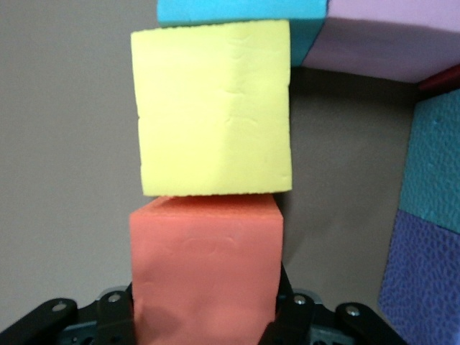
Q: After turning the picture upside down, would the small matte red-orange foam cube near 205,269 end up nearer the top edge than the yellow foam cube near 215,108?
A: yes
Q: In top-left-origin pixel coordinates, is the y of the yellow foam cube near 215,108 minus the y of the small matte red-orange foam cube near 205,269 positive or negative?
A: negative
